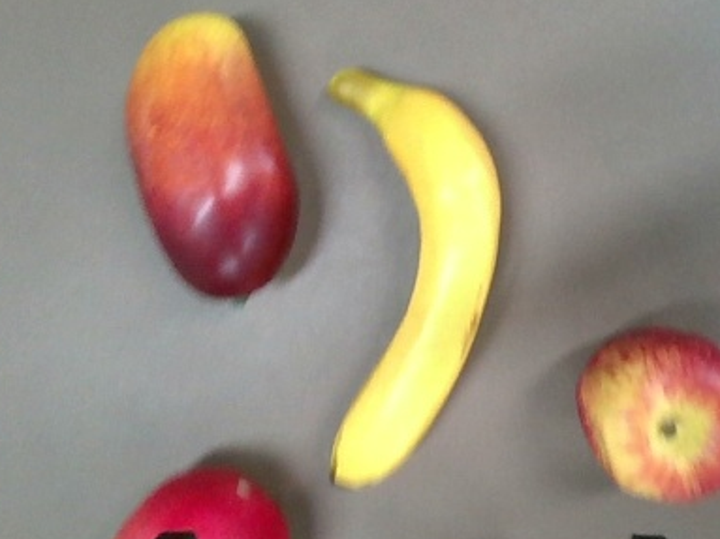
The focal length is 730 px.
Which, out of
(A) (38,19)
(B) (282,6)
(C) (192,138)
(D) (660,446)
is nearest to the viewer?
(D) (660,446)

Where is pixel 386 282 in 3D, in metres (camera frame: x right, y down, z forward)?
(0.013, 0.007, 0.350)

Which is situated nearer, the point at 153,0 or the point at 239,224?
the point at 239,224

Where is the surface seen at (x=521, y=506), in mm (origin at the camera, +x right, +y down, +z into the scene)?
(80, 117, 348)

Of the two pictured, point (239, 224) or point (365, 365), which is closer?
point (239, 224)

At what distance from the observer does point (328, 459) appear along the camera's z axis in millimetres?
365

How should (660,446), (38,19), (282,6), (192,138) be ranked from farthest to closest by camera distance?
(38,19)
(282,6)
(192,138)
(660,446)

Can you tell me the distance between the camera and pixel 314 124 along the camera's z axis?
34.9 centimetres

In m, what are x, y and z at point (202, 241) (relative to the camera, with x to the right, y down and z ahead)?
(-0.064, -0.011, 0.312)

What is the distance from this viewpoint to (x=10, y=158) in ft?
1.246

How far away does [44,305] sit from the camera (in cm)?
38.5

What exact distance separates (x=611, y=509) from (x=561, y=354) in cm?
8.2

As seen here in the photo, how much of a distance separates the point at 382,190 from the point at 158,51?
0.111 meters

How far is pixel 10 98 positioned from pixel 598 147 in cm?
28.1

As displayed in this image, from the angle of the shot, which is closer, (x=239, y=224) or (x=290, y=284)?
(x=239, y=224)

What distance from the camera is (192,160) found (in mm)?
306

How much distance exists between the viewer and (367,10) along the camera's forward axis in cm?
33.8

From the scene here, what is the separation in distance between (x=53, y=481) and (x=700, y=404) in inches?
12.65

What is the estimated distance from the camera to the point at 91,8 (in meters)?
0.364

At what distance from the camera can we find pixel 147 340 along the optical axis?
1.236ft

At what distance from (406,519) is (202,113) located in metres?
0.214

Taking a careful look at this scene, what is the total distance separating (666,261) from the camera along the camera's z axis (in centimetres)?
32.2

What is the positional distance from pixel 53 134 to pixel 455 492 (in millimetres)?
262
